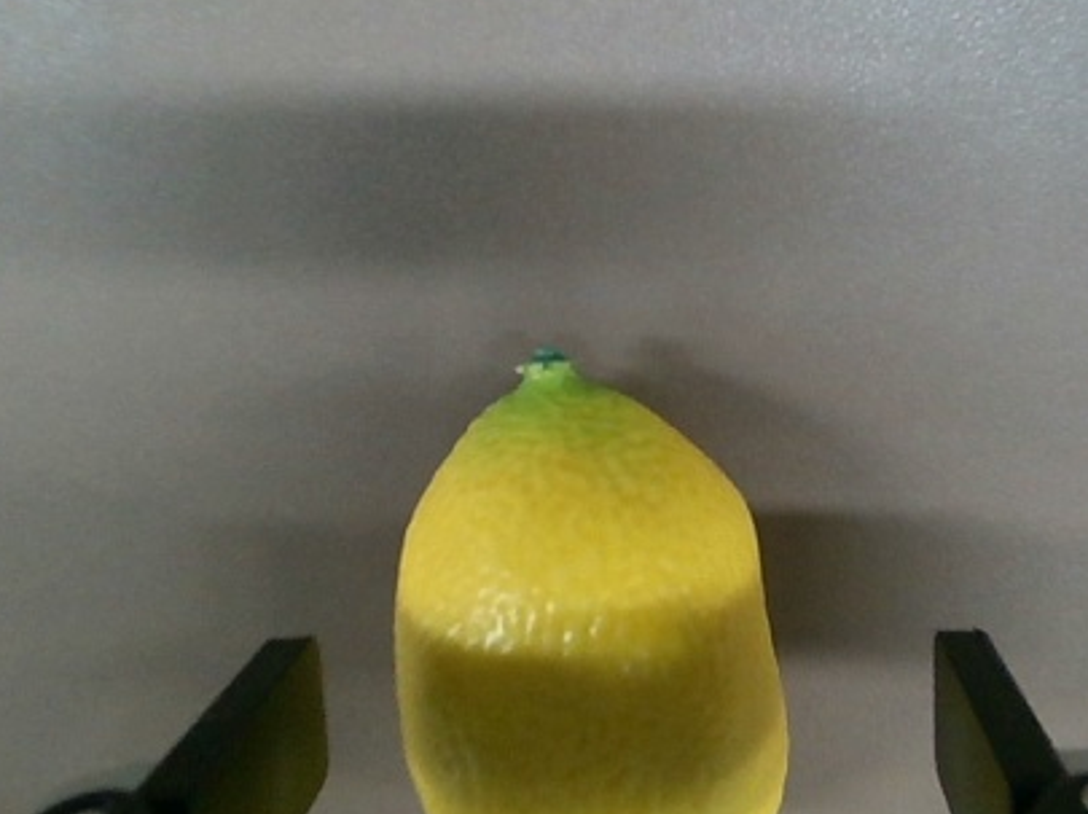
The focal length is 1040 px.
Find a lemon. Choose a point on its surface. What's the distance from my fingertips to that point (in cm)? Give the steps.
Where the fingertips would meet: at (630, 648), depth ≈ 16.4 cm
Lemon: at (595, 724), depth ≈ 14.4 cm
Ahead = object depth - fingertip depth = 14.4 - 16.4 = -2.0 cm
Right of the fingertips ≈ -0.4 cm
Down from the fingertips ≈ 0.3 cm
Total distance = sqrt(ahead^2 + right^2 + down^2) = sqrt((-2.0)^2 + (-0.4)^2 + 0.3^2) = 2.1 cm
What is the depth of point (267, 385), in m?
0.196
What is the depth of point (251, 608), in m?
0.205
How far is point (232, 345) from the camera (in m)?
0.195
